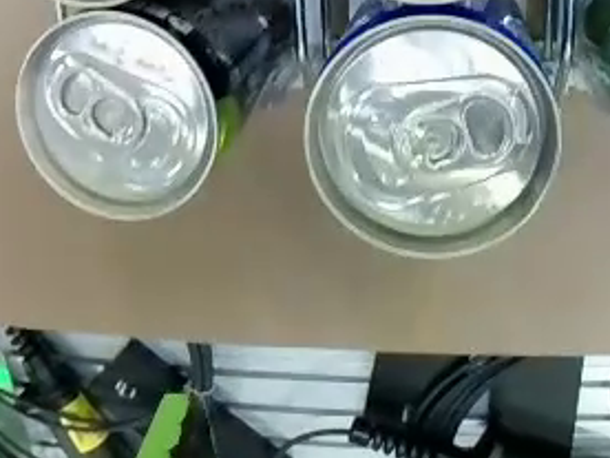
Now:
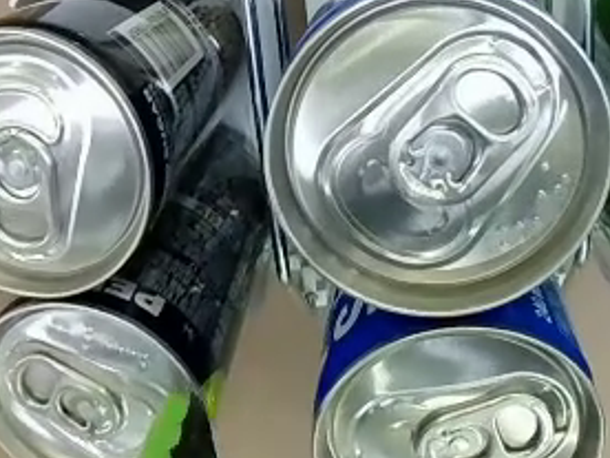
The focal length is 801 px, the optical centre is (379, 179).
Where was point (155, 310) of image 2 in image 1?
[185, 30]
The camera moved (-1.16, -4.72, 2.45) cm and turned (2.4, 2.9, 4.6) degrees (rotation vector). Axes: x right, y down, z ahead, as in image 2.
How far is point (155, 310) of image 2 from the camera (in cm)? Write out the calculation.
Same point in image 1: (185, 30)
Lens distortion: too large to triangulate
Estimated depth ≈ 15.2 cm
